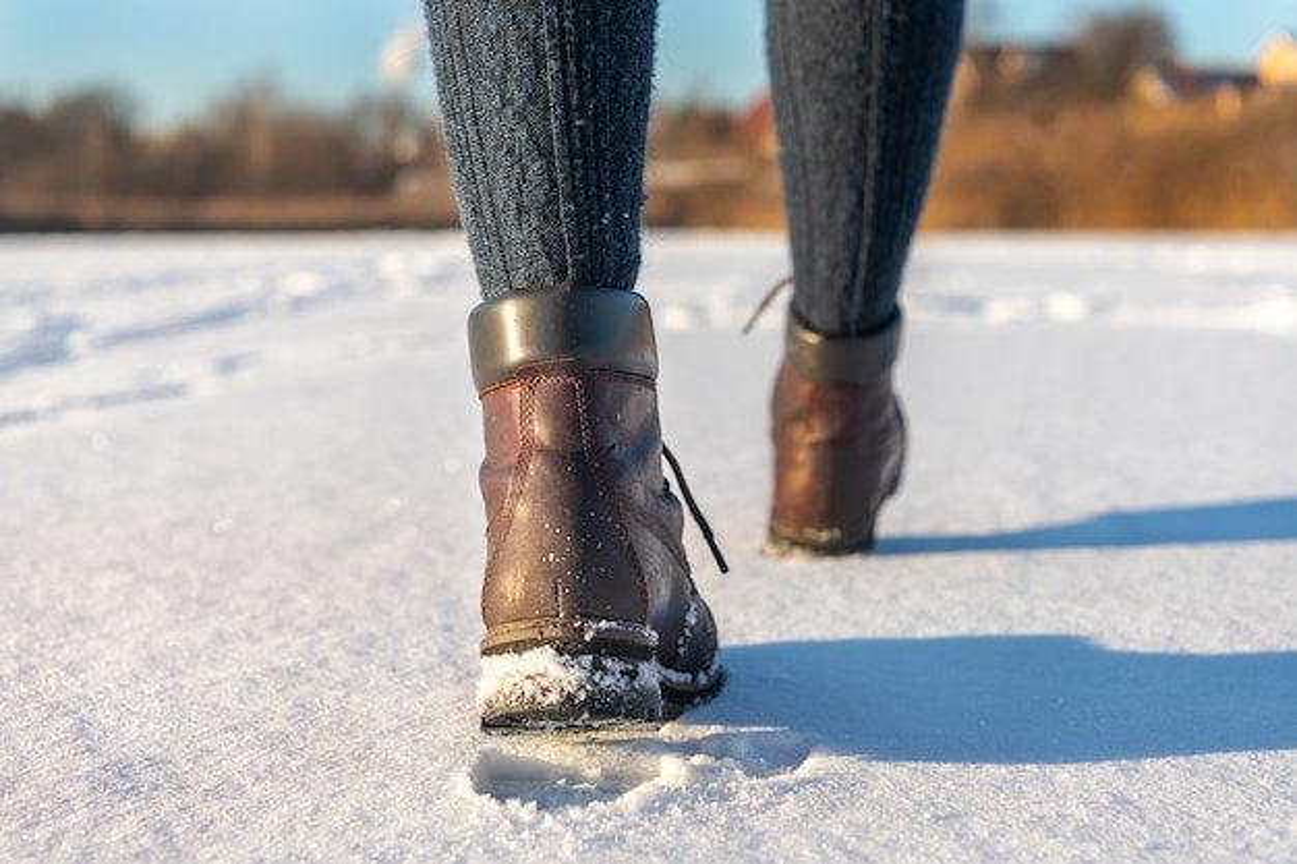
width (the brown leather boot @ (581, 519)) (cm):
9.3
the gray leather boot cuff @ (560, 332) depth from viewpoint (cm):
95.5
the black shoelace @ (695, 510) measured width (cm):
0.5
